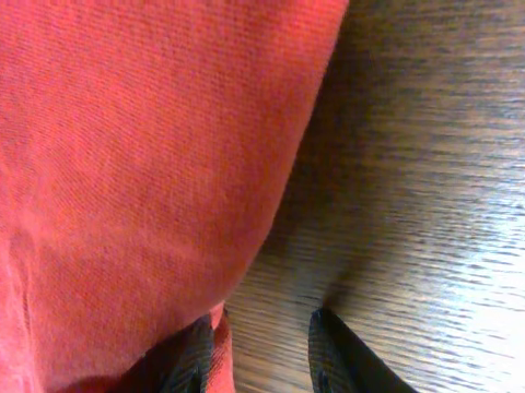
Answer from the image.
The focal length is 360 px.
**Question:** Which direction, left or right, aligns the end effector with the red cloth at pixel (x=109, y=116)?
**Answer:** left

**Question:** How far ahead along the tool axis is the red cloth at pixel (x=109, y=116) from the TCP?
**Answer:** approx. 9 mm

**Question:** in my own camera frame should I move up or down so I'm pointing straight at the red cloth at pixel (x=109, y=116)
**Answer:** up

